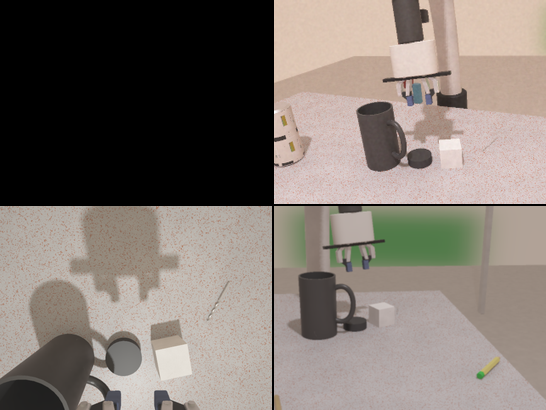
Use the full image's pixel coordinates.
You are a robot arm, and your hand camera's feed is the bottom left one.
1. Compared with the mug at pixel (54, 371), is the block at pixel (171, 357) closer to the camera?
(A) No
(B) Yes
A
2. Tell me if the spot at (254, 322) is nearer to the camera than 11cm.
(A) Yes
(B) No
B
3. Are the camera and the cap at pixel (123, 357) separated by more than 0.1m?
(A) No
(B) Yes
B
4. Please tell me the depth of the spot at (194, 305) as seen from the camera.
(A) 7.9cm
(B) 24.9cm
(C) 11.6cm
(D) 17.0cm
B
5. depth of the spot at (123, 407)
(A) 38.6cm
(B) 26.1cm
B
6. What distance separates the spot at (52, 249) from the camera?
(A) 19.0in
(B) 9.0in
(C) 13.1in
B
